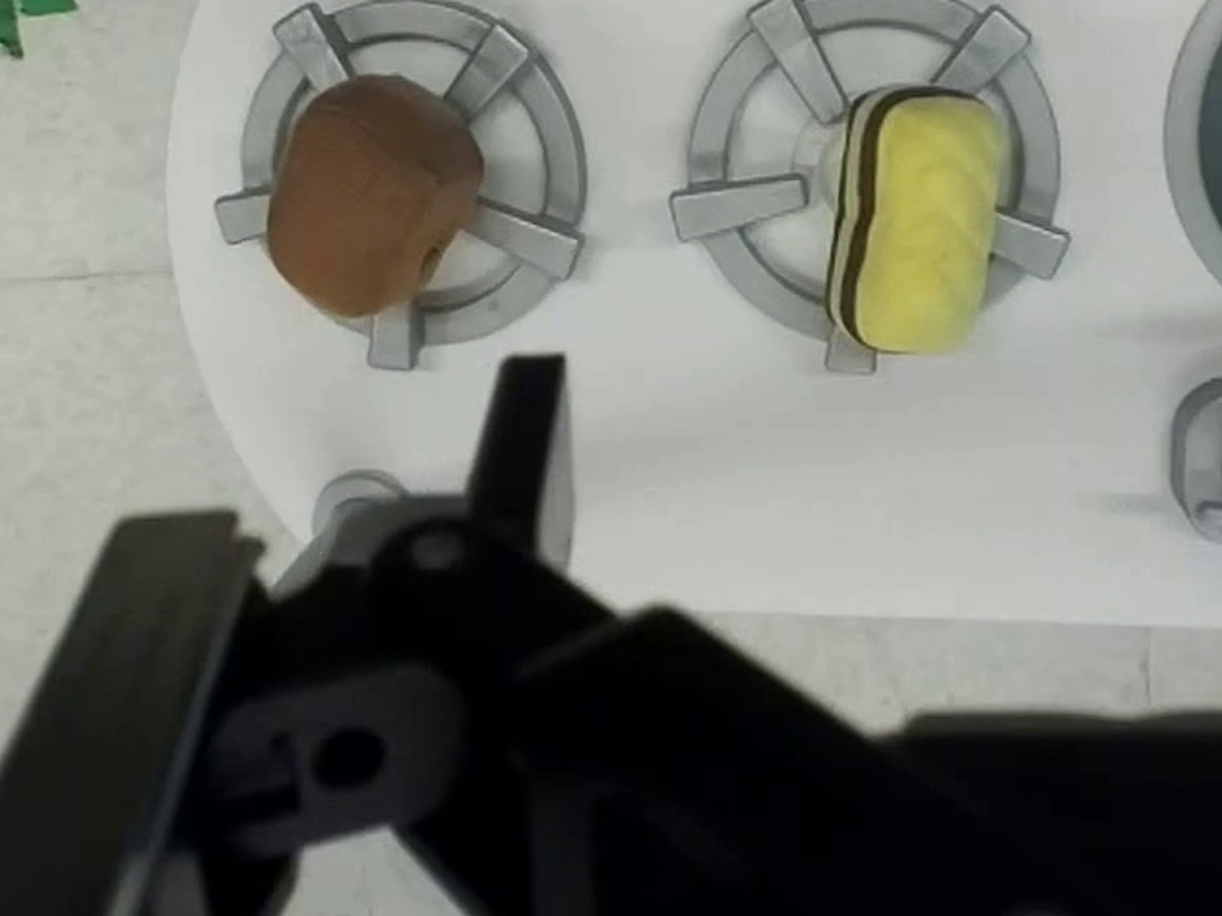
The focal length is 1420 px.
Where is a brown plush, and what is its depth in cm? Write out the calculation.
Location: (384, 157)
Endpoints: (301, 293), (430, 95)
Size in pixels = sqrt((430 - 301)**2 + (293 - 95)**2) = 236 px
Actual size ~ 7.8 cm
Distance = focal length * actual size / size in pixels = 1420 * 7.8 / 236 = 46.9 cm
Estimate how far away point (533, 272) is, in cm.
53.5
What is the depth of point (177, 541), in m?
0.113
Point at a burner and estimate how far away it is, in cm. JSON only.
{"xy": [479, 303], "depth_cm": 54.2}
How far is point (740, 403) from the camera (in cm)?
54.3
